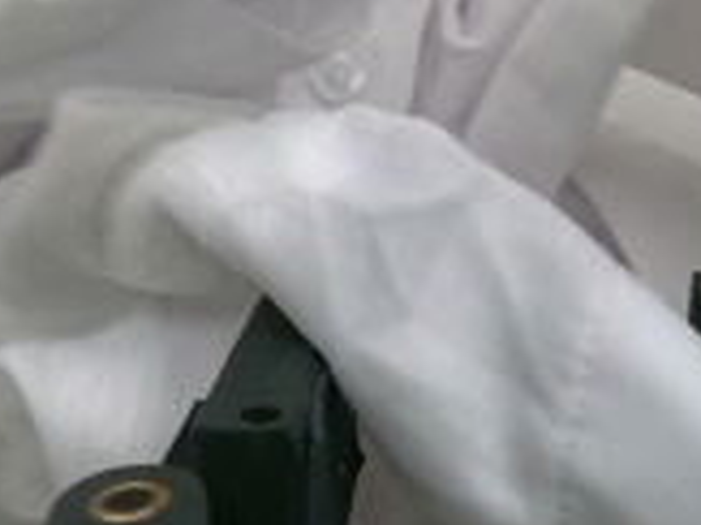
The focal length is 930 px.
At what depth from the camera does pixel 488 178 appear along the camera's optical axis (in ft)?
0.31

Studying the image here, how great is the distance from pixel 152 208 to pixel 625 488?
0.06 meters

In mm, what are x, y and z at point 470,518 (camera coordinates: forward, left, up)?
(82, -11, -23)

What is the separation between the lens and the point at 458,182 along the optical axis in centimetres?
9.3

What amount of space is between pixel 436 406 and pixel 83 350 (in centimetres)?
5.2

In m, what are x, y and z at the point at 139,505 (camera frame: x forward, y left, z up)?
(0.073, 0.016, -0.019)

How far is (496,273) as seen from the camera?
0.09 metres

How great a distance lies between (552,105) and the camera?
4.49 inches

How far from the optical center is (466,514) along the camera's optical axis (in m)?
0.08

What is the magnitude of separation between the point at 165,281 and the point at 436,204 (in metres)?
0.04

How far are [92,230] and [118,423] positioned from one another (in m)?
0.02

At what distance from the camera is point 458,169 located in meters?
0.09

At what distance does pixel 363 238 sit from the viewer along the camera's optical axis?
91 mm

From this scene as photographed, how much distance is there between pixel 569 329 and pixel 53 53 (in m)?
0.08

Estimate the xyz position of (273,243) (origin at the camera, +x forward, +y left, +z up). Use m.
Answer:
(0.092, 0.007, 0.002)

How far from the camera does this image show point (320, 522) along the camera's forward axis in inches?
3.20

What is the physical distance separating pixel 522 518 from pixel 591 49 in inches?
2.24

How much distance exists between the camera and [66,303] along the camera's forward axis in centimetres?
12.1
